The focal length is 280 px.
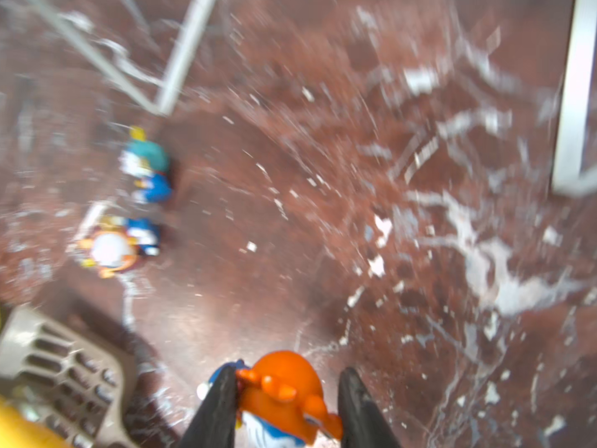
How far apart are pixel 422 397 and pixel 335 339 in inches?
2.10

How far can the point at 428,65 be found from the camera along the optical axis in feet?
0.654

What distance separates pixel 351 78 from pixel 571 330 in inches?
7.52

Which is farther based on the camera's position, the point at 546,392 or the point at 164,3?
the point at 164,3

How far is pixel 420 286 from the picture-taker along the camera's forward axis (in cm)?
17.2

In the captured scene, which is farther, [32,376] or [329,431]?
[32,376]

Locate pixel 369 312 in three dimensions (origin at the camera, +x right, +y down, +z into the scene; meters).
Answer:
(0.042, 0.050, 0.174)

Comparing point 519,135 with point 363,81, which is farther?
point 363,81

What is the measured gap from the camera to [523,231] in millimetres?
169

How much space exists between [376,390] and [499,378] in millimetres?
64

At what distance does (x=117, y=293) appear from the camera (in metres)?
0.206

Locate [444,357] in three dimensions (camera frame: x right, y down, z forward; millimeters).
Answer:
(81, 69, 163)

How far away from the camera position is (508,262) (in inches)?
6.56

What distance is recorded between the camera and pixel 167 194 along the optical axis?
21.0 centimetres

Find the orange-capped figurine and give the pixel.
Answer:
(282, 393)

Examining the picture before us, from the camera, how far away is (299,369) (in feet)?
0.305

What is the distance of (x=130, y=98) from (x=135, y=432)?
24.5 cm

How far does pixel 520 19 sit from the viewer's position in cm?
19.4
